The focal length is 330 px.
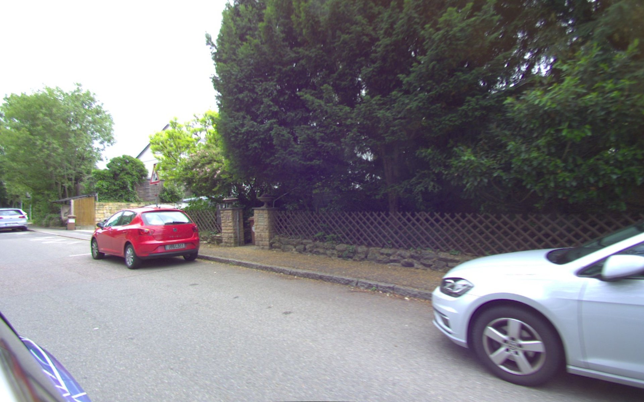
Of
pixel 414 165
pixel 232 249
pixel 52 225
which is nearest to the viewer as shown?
pixel 414 165

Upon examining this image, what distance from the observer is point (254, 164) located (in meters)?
8.74

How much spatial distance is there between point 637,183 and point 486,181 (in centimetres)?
185

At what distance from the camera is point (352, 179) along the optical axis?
26.6 feet

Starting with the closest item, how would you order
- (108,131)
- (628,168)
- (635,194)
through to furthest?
(628,168)
(635,194)
(108,131)

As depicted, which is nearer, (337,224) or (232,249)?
(337,224)

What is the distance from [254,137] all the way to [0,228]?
21.6 meters

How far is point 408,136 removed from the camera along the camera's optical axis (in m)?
6.20

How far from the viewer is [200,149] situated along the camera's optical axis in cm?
1284

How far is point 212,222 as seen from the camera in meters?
12.1

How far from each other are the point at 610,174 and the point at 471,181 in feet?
6.20

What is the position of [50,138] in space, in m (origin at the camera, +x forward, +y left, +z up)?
(22.91, 18.27, 4.06)

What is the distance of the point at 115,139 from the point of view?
87.7ft

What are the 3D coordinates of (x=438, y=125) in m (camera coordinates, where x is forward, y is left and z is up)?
(6.87, -2.49, 1.48)

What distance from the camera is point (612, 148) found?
4516mm

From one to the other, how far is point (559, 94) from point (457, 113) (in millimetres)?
1428

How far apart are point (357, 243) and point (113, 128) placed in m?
26.2

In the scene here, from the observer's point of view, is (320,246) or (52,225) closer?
(320,246)

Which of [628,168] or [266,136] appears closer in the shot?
[628,168]

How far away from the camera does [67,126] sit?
2360cm

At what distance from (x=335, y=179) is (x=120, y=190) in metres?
21.6

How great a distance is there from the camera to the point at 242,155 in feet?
27.8

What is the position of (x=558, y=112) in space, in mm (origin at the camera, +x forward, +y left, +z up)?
(4586, -3305, 1161)
